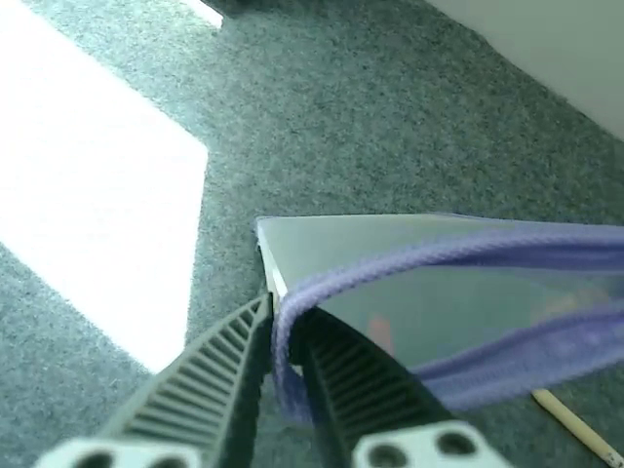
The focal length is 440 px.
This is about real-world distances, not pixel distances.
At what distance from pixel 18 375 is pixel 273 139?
0.221m

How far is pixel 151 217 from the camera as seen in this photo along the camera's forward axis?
0.948 feet

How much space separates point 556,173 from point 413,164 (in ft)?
0.458

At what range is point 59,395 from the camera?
0.239m

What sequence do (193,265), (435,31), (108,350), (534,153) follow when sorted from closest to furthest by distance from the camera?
(108,350) < (193,265) < (534,153) < (435,31)

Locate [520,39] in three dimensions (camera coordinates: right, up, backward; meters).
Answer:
(0.201, 0.188, -0.423)

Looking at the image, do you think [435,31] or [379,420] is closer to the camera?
[379,420]

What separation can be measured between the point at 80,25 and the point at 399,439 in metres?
0.375

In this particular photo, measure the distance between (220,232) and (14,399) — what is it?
0.480 ft

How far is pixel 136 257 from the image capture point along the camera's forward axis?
10.91 inches

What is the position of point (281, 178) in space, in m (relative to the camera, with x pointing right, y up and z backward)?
(-0.021, 0.042, -0.324)

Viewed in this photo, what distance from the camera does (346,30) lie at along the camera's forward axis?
0.400m

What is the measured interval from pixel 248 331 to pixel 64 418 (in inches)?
7.28

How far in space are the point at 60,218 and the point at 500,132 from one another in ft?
1.175

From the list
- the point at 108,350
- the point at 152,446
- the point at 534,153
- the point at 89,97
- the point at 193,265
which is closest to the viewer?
the point at 152,446

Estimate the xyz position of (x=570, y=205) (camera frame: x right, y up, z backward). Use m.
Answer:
(0.226, 0.026, -0.384)

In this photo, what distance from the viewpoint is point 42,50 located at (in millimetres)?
318

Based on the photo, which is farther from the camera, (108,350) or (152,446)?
(108,350)

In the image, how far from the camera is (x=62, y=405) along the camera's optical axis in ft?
0.781

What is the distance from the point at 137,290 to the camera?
10.63 inches

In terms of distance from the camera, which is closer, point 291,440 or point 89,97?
point 291,440

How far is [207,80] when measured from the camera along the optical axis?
1.123ft

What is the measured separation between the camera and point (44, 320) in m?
0.252
